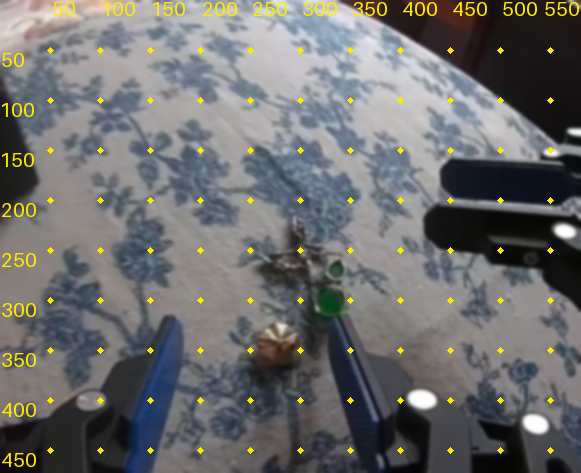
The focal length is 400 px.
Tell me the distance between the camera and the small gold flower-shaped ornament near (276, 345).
13.1 centimetres
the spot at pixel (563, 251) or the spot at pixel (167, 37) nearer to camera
The spot at pixel (563, 251)
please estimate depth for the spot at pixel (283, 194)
17.9 centimetres
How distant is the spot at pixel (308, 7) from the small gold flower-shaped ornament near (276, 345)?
31.9 centimetres
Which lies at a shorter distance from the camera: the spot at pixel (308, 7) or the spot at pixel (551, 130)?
The spot at pixel (308, 7)
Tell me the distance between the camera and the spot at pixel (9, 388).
10.6 centimetres
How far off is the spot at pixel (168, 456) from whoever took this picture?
10.7 centimetres
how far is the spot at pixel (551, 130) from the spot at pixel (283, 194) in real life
68.3 centimetres
